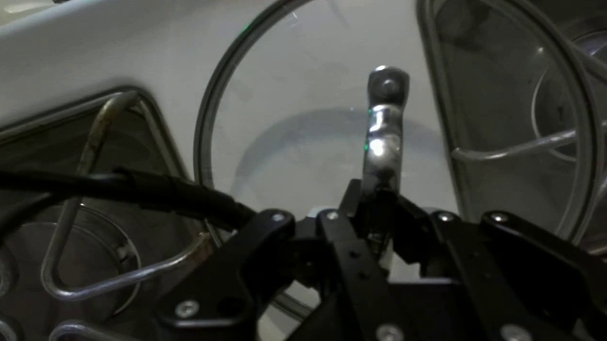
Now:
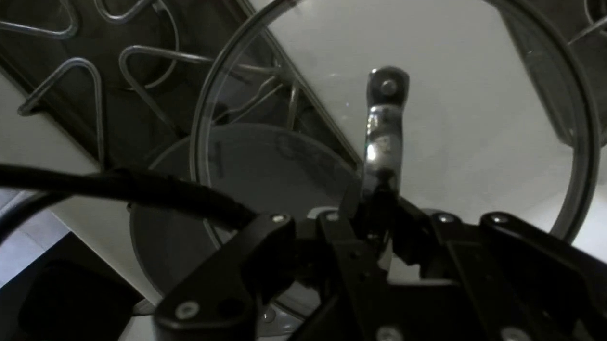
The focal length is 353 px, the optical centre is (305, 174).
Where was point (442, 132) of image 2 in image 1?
out of view
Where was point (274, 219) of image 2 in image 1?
on the gripper
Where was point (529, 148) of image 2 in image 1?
out of view
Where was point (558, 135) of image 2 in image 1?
out of view
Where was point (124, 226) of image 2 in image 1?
out of view
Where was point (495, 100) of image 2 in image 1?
out of view
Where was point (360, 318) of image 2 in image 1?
on the gripper
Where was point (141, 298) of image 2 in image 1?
out of view
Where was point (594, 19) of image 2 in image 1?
out of view
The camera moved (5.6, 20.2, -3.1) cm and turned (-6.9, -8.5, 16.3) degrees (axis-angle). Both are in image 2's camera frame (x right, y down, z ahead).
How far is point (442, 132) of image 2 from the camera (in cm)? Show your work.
Match in image 1: out of view, so can't triangulate
Depth ≈ 34.7 cm
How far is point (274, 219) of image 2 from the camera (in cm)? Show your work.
Match in image 1: it moves with the camera, so can't triangulate
Depth ≈ 12.7 cm
